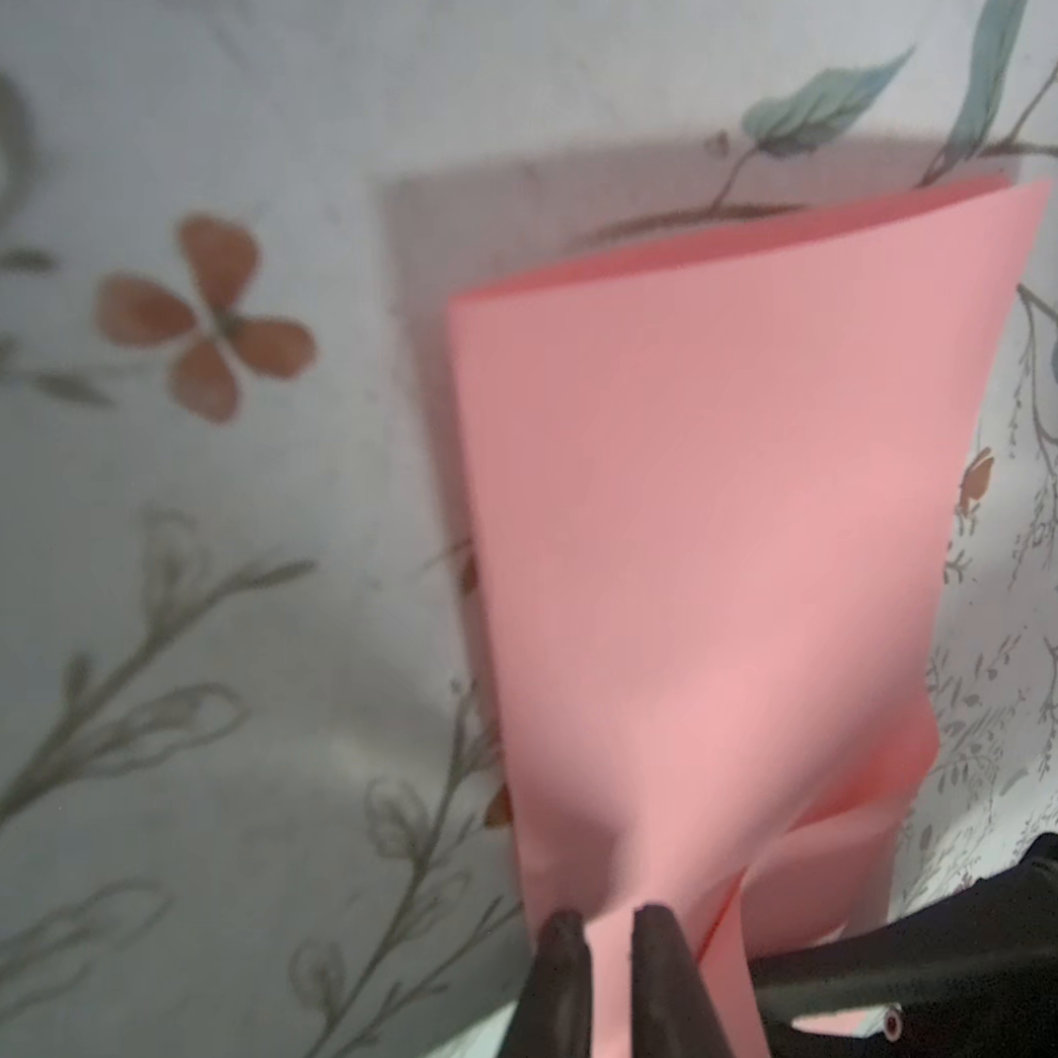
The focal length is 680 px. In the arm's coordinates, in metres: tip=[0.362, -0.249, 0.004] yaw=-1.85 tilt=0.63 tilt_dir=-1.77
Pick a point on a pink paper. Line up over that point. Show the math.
Pink paper: pixel (719, 392)
Where the gripper would land: (586, 918)
Gap right in the image: about 0.016 m
Gap up in the image: about 0.069 m
Image right, in the arm's axes = (cos(yaw), sin(yaw)) = (cos(-1.85), sin(-1.85)) = (-0.276, -0.961)
Image up, in the arm's axes = (-sin(yaw), cos(yaw)) = (0.961, -0.276)
Move = gap right * image right + gap up * image up = 0.016 * (-0.276, -0.961) + 0.069 * (0.961, -0.276) = (0.062, -0.034) m
Target = tip + move = (0.362, -0.249) + (0.062, -0.034) = (0.424, -0.283) m
Distance to move = sqrt(0.062^2 + (-0.034)^2) = 0.071 m
Lined up already (within 0.02 m)? 0.071 >= 0.02, so no
